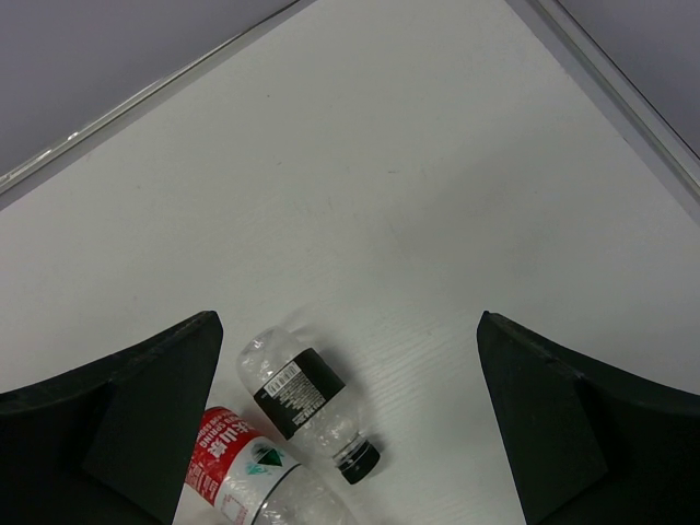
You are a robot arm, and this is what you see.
If only the right half of the picture were blacked out, would the red-labelled bottle at x=240, y=471 be mostly blacked out too?
No.
If this photo were printed mirror-reversed across a two-page spread, which page would the red-labelled bottle at x=240, y=471 be on, right or left?
Right.
